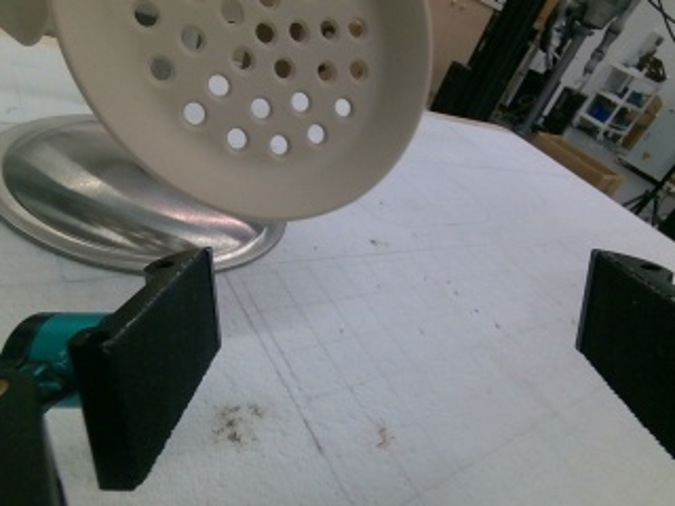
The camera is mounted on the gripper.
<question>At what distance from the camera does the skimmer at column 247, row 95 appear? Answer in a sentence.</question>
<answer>Relative to the camera, the skimmer at column 247, row 95 sits at a depth of 19.5 centimetres.</answer>
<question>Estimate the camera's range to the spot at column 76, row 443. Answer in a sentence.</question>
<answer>The camera sees the spot at column 76, row 443 at a depth of 12.9 centimetres.</answer>
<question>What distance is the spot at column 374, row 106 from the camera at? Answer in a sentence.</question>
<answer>The z-distance from the camera to the spot at column 374, row 106 is 21.2 centimetres.</answer>
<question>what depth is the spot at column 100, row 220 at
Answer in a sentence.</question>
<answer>The spot at column 100, row 220 sits 20.9 centimetres from the camera.</answer>
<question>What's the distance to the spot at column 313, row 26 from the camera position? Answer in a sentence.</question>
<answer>The camera sees the spot at column 313, row 26 at a depth of 19.5 centimetres.</answer>
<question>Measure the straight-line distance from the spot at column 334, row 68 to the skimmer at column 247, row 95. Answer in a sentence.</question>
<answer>The Euclidean distance from the spot at column 334, row 68 to the skimmer at column 247, row 95 measures 4.1 centimetres.</answer>
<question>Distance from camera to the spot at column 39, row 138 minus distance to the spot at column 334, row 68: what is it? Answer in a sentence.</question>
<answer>Relative to the camera, the spot at column 39, row 138 is deeper than the spot at column 334, row 68 by 3.6 centimetres.</answer>
